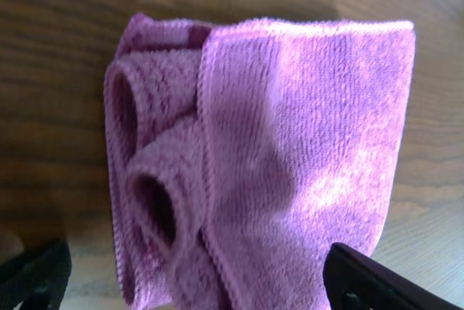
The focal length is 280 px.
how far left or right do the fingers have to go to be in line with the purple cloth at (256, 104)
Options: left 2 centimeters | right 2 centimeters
right 2 centimeters
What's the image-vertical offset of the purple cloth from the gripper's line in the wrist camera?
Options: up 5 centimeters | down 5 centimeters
up 5 centimeters
